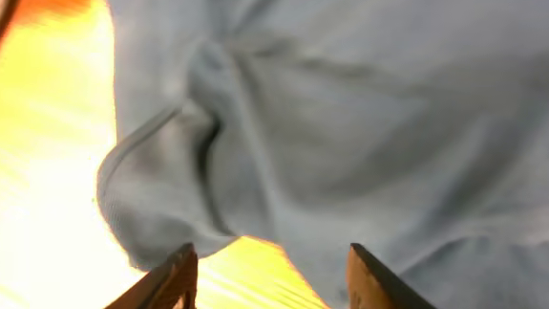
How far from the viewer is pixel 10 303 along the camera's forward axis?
23.7 cm

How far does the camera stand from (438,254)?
196mm

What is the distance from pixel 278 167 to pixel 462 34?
0.136 metres

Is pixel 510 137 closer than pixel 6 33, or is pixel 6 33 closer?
pixel 510 137

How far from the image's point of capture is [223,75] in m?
0.195

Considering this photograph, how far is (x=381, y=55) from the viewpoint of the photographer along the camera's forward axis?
187mm

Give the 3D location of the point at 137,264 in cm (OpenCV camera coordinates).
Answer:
(-9.3, 7.5, 21.2)

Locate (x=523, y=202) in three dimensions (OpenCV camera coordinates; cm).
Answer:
(15.3, 2.9, 18.9)

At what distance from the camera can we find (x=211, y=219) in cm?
20.1

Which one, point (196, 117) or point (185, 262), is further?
point (196, 117)

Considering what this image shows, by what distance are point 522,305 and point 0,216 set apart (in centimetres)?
36.7

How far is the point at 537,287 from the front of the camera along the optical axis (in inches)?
7.66

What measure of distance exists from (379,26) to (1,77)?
25.9 centimetres

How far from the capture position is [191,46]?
0.197 metres

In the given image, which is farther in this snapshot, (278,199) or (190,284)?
(278,199)

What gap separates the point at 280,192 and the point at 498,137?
0.137 metres

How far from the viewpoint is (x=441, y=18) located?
0.181 meters

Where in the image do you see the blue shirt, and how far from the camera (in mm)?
[351,120], 192 mm
